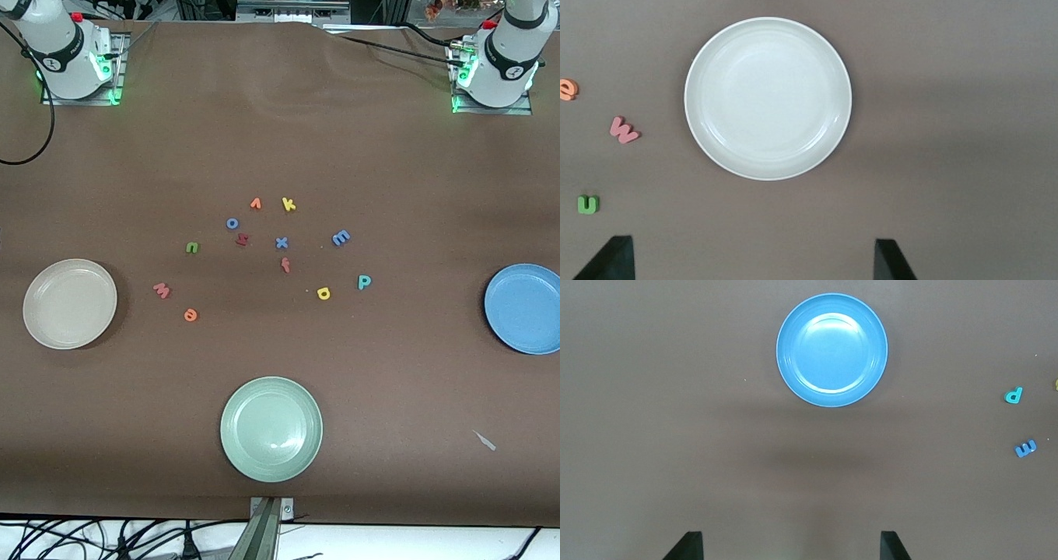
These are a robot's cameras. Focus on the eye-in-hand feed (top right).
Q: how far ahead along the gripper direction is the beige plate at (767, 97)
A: 34.6 centimetres
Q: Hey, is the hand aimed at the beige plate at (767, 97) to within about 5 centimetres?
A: yes
